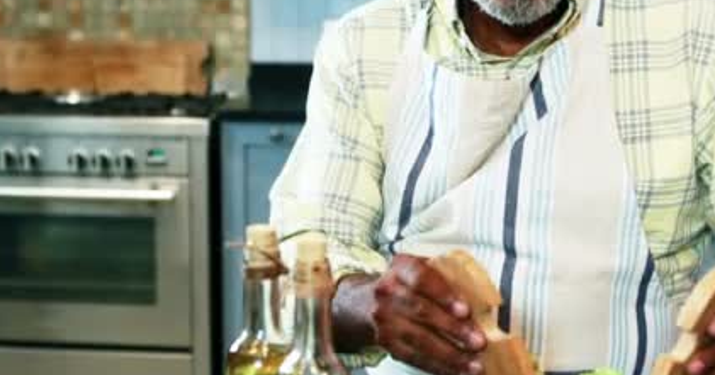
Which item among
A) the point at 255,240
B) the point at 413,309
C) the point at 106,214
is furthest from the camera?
the point at 106,214

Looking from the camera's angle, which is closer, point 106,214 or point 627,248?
point 627,248

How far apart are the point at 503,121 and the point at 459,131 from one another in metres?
0.05

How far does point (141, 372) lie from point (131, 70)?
0.84 m

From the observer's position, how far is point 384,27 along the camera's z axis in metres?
1.42

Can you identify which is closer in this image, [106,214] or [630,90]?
[630,90]

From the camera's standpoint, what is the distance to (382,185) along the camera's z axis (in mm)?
1406

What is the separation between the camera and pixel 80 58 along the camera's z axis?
11.3ft

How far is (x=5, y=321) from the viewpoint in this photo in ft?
10.3

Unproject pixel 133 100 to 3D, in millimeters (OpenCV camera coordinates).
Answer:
(-580, -224, 3248)

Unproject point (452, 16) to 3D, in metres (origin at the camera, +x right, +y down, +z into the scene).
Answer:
(0.10, -0.19, 1.38)

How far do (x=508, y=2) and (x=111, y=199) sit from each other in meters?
1.87

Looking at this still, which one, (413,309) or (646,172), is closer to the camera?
(413,309)

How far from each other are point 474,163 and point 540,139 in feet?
0.24

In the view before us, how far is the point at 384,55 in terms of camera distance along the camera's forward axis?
141 cm

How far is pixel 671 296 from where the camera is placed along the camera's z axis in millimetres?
1340

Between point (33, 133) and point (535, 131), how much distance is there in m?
1.93

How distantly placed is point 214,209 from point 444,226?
5.85ft

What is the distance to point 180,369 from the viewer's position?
10.3ft

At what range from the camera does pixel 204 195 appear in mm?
3022

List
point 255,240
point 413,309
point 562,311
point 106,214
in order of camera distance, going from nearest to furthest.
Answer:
point 255,240
point 413,309
point 562,311
point 106,214

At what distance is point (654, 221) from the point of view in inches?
52.1

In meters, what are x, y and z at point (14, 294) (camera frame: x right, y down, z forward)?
(-0.86, 0.27, 3.14)
